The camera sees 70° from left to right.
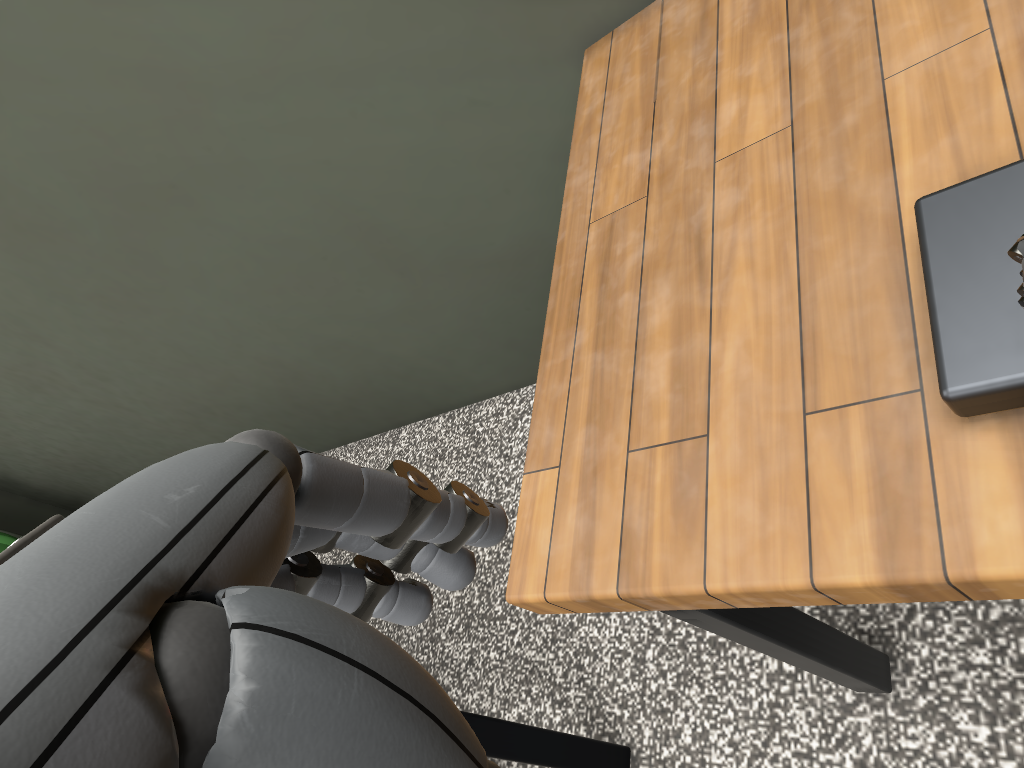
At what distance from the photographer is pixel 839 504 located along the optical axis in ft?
1.819

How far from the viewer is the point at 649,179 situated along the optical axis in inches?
35.06

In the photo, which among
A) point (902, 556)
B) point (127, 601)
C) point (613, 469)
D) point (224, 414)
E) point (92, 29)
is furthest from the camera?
point (224, 414)

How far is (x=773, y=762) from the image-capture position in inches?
49.43

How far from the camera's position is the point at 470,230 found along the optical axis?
1.580 metres

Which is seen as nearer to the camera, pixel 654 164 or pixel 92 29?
pixel 654 164

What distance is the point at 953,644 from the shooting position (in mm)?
1143

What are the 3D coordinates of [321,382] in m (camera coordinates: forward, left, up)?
(2.370, 0.613, 0.005)

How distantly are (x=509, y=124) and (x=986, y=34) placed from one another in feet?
2.623

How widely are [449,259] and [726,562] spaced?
1.208 m

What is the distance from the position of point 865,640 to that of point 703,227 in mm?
841

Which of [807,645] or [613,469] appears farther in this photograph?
[807,645]

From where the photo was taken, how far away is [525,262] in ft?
5.421

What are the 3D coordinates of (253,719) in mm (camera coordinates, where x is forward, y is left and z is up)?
(70, 25, -32)

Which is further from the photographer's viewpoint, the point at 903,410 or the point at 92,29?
the point at 92,29

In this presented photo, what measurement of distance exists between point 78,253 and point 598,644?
161.1 centimetres

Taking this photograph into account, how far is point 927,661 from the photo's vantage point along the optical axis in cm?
115.8

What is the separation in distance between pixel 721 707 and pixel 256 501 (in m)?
1.452

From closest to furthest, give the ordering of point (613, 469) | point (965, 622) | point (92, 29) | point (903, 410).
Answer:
point (903, 410)
point (613, 469)
point (965, 622)
point (92, 29)

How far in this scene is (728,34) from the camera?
902 millimetres

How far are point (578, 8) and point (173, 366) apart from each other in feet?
6.149

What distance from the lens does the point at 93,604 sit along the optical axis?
2.70 inches

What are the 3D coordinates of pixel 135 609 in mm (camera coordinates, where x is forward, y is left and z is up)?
(71, 36, -22)
